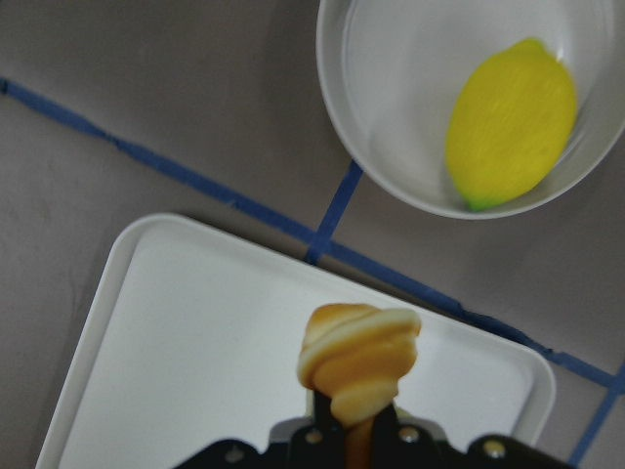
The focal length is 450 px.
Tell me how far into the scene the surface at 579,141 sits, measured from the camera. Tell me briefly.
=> 28.0 centimetres, roughly.
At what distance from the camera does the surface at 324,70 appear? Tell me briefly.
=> 25.9 centimetres or so.
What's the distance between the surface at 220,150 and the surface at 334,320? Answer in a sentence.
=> The distance is about 18.0 centimetres.
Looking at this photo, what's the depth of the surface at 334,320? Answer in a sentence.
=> I'd estimate 13.4 centimetres.
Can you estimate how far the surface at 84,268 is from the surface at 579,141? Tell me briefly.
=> 31.9 centimetres
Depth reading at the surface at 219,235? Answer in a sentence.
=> The surface at 219,235 sits about 28.3 centimetres away.
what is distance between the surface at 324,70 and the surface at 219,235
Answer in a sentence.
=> That's roughly 11.7 centimetres.
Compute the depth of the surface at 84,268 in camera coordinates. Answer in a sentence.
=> The depth is 28.6 centimetres.
